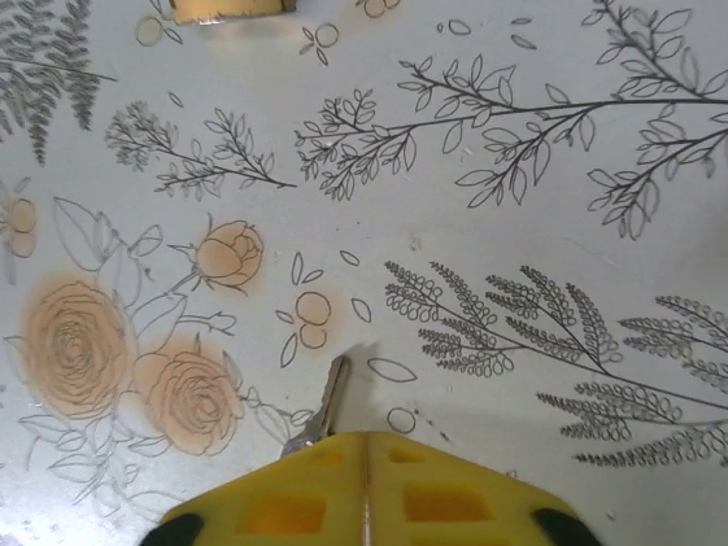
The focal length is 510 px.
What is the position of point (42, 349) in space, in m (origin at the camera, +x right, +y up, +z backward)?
(-0.094, -0.022, -0.146)

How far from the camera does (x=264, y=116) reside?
0.403 feet

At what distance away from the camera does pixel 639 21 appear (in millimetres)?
97

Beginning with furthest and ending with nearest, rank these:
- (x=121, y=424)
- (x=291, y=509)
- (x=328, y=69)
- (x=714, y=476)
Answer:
(x=121, y=424), (x=328, y=69), (x=714, y=476), (x=291, y=509)

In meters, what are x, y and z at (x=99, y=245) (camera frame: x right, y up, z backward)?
(-0.074, 0.008, -0.139)

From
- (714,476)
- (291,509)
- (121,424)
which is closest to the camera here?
(291,509)

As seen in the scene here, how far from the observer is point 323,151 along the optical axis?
118mm

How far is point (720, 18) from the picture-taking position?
0.093 m

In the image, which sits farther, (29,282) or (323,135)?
(29,282)

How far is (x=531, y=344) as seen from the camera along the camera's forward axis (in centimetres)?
10.5

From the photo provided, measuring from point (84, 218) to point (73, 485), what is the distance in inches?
3.01

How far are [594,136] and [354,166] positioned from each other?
0.166 feet

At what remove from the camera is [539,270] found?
0.104 meters

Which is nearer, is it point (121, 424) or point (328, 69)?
point (328, 69)

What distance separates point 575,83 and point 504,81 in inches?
0.55

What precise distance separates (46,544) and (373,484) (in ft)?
0.430

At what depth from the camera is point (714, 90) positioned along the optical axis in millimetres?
94

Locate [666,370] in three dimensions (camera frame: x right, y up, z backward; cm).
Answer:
(5.8, -1.9, -9.7)

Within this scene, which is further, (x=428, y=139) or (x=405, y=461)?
(x=428, y=139)

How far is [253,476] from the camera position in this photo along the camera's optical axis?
0.073 meters

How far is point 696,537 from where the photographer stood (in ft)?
0.315

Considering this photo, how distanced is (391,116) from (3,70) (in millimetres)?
125

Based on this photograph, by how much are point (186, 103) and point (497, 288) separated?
0.299ft
